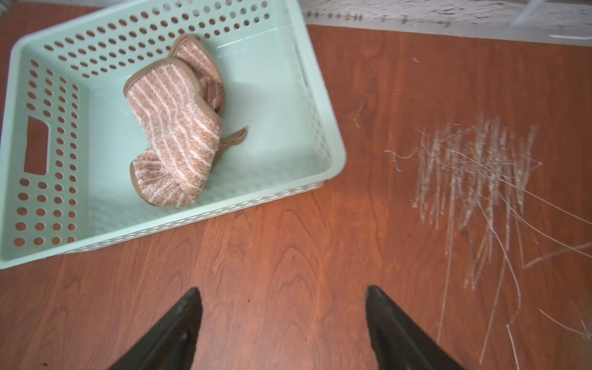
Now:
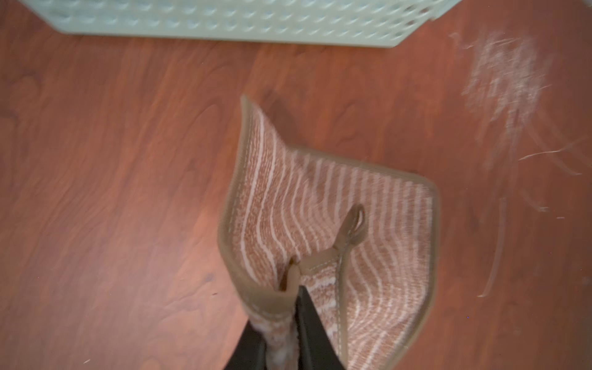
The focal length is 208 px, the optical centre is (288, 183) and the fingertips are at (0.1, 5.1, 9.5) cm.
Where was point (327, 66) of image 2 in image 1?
[262, 220]
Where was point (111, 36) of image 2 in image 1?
[115, 244]
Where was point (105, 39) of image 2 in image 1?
[112, 246]
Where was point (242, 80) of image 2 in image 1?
[196, 251]
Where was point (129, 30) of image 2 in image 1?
[122, 241]
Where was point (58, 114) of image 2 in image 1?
[86, 305]
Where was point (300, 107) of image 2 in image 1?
[242, 262]
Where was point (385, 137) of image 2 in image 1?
[326, 273]
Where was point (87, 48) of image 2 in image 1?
[103, 254]
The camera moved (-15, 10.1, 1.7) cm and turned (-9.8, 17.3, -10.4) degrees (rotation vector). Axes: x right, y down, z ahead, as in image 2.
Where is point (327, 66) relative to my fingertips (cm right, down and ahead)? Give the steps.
Same point in image 1: (262, 220)
Lens distortion: small
With the camera's turn undone = (262, 220) rotated by (9.8, -17.3, 10.4) degrees = (191, 174)
Shift in x = 191 - 327 = -136 px
Pixels from centre = 191 - 288 = -97 px
Depth = (focal length * move right - pixels from centre * move ahead) / shift = (208 * (-15) - (-97) * 1.7) / (-136) = (-3120 - (-164.9)) / (-136) = -2955.1 / (-136) = 21.7 cm
Right of the camera ≈ 4.0 cm
Down from the camera ≈ -11.4 cm
From the fingertips = (right, down, depth) - fingertips = (4.0, -11.4, 21.7) - (0.1, 5.1, 9.5) = (3.9, -16.5, 12.2) cm
Between the fingers? no
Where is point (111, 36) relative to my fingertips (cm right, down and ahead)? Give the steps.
Same point in image 1: (115, 244)
Lens distortion: small
With the camera's turn undone = (115, 244) rotated by (9.8, -17.3, 10.4) degrees = (-34, 173)
Shift in x = -34 - 111 = -145 px
Pixels from centre = -34 - 288 = -322 px
Depth = (focal length * move right - pixels from centre * move ahead) / shift = (208 * (-15) - (-322) * 1.7) / (-145) = (-3120 - (-547.4)) / (-145) = -2572.6 / (-145) = 17.7 cm
Right of the camera ≈ -15.2 cm
Down from the camera ≈ -11.7 cm
From the fingertips = (right, down, depth) - fingertips = (-15.2, -11.7, 17.7) - (0.1, 5.1, 9.5) = (-15.3, -16.8, 8.2) cm
Between the fingers? no
